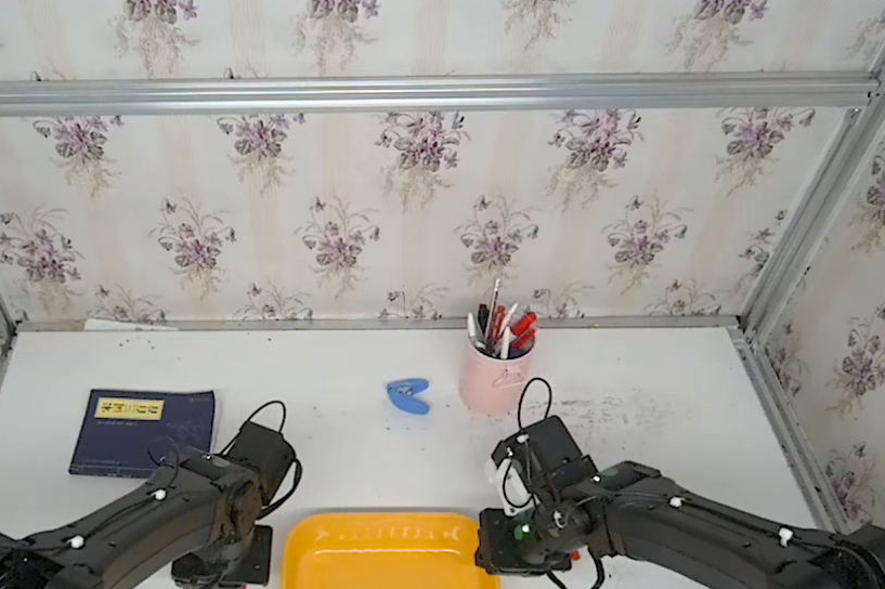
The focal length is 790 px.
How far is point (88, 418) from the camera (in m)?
1.096
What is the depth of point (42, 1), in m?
0.898
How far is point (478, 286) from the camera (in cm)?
123.4
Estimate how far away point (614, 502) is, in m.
0.655
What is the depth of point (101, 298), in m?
1.225
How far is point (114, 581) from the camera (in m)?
0.531
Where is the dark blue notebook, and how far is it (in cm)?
(122, 433), 107.9 cm
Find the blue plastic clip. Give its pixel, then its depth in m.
(404, 394), 1.126 m
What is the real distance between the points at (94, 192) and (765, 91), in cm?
87.9
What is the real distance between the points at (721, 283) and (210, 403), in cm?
80.0
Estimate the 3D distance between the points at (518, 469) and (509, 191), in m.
0.487
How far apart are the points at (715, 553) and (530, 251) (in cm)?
70.3
